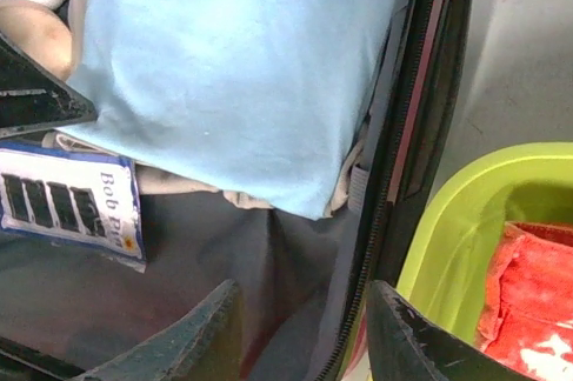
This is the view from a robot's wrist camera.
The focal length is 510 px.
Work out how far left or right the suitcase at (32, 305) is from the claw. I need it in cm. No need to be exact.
19 centimeters left
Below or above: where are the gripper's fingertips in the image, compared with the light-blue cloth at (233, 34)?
below
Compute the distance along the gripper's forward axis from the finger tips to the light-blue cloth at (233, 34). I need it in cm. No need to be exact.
24 centimeters
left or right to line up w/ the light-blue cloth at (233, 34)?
left
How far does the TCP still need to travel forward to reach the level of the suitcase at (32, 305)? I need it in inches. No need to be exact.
4 inches
